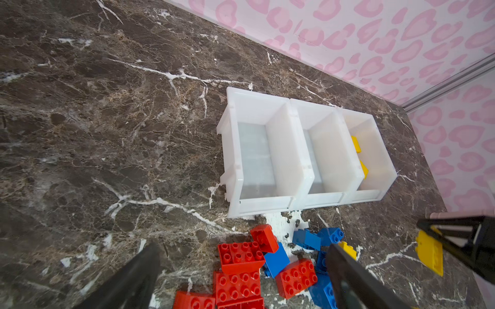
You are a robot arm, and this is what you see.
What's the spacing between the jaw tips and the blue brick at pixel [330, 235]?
265 millimetres.

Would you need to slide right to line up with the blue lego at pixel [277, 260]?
Yes.

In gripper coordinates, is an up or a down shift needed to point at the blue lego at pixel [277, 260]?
Down.

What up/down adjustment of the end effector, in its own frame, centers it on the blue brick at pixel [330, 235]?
162 millimetres down.

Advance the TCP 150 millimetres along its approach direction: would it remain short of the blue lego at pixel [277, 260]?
No.

